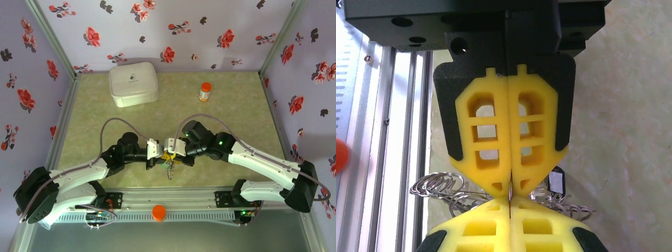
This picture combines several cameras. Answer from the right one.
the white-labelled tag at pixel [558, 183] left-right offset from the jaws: right 63 mm
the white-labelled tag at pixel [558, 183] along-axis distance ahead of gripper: 128 mm
